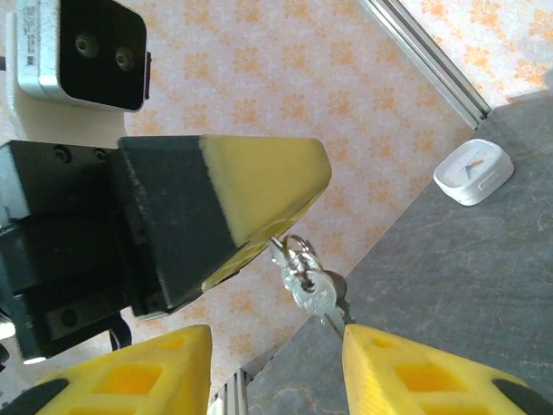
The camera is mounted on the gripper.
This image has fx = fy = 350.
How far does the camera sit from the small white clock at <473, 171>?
The depth is 19.8 in.
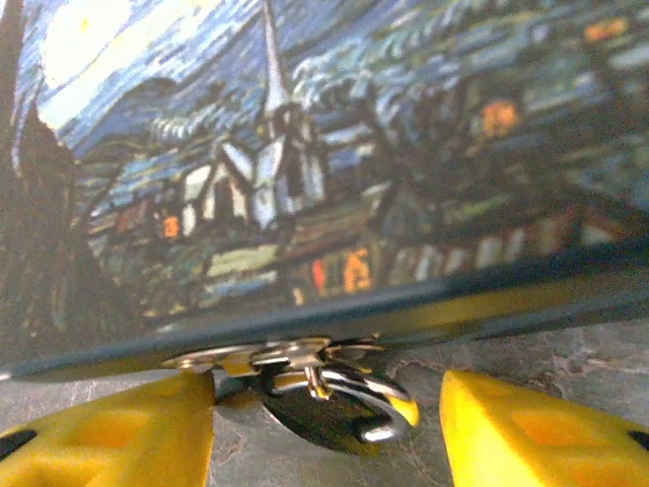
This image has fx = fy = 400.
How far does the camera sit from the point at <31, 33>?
The depth is 3.0 in.
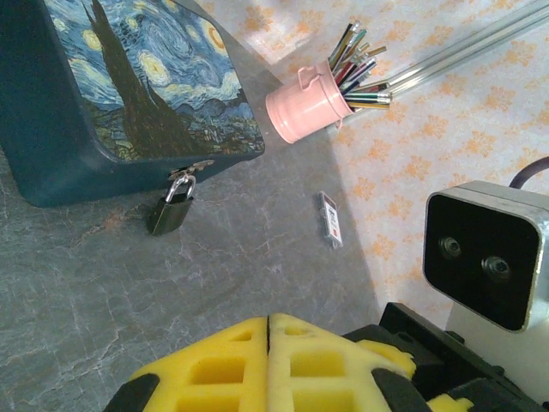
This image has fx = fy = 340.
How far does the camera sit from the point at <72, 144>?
The depth is 6.2 in.
